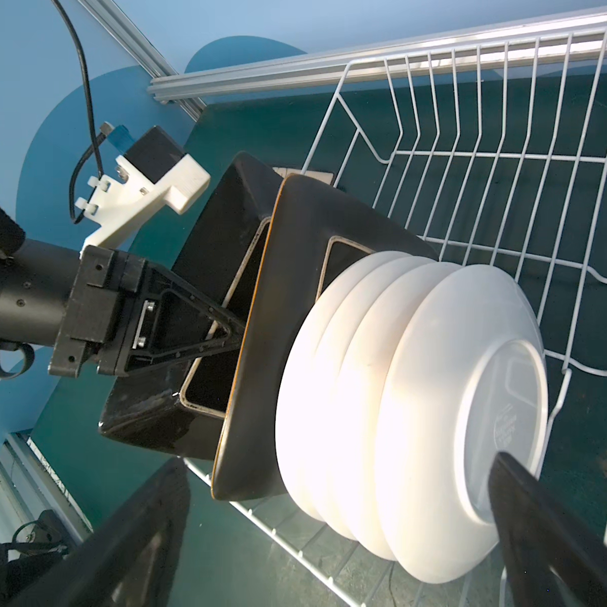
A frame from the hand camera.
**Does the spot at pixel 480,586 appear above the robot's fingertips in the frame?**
no

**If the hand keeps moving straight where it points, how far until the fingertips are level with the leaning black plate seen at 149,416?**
approximately 4.3 in

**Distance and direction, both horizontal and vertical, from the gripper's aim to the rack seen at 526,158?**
right: 8.5 in / up: 1.4 in

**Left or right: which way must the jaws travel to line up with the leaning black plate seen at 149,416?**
left

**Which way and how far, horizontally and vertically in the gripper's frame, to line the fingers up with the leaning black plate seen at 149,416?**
left: 5.0 in / down: 3.7 in

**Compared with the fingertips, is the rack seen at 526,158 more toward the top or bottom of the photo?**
top

